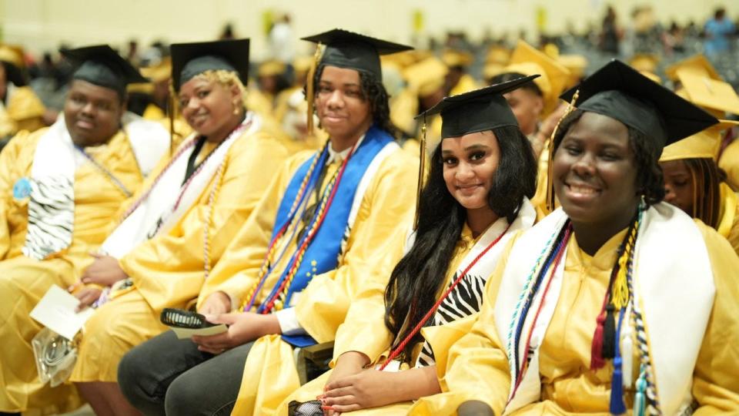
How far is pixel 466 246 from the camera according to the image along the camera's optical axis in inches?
112

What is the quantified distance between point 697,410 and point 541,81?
261 cm

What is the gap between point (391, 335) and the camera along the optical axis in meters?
2.88

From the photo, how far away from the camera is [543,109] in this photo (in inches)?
178

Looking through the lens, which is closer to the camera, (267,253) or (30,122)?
(267,253)

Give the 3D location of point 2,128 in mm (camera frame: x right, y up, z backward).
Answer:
(-2568, 558, -5824)

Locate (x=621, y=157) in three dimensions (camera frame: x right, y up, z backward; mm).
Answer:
(645, 129, -2129)

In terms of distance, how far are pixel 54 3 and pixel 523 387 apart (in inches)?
583

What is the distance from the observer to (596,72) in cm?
216

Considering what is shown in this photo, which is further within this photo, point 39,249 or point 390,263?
point 39,249

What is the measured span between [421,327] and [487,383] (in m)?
0.49

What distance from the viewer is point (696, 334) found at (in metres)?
2.05

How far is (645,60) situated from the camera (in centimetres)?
962

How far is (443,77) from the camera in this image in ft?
20.4

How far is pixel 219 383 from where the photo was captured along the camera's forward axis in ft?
10.0

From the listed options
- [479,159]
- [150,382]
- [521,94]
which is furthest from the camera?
[521,94]

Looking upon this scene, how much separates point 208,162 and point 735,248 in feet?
8.02

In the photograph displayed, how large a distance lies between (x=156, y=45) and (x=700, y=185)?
30.5ft

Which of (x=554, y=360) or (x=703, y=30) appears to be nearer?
(x=554, y=360)

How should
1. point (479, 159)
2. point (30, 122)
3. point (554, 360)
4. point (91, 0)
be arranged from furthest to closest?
1. point (91, 0)
2. point (30, 122)
3. point (479, 159)
4. point (554, 360)

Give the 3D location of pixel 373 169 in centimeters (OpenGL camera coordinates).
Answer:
(2, 16, -344)

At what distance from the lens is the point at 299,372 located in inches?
123

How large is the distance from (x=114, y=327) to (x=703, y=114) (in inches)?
104
